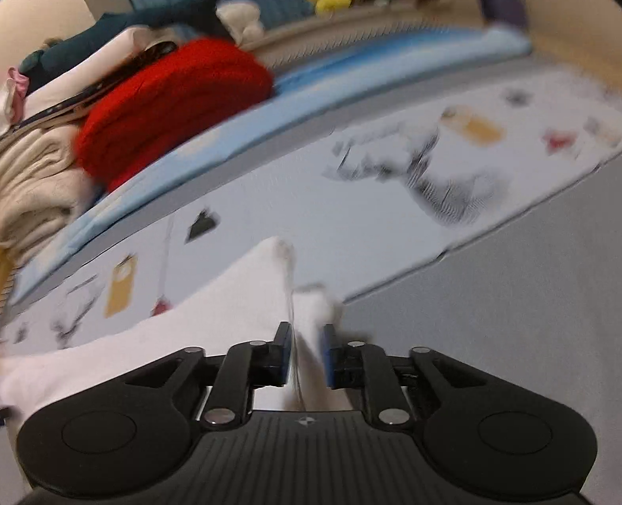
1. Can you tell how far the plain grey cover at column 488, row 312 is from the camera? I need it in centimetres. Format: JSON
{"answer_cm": 21.8}
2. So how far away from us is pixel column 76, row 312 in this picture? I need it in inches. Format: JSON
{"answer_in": 16.6}
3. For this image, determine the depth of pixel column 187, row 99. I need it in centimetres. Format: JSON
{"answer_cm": 63.5}
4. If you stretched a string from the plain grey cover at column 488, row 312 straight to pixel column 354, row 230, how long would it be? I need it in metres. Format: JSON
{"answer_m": 0.171}
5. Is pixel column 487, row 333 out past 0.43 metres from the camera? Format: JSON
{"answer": false}
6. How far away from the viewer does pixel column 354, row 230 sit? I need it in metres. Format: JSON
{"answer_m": 0.332}
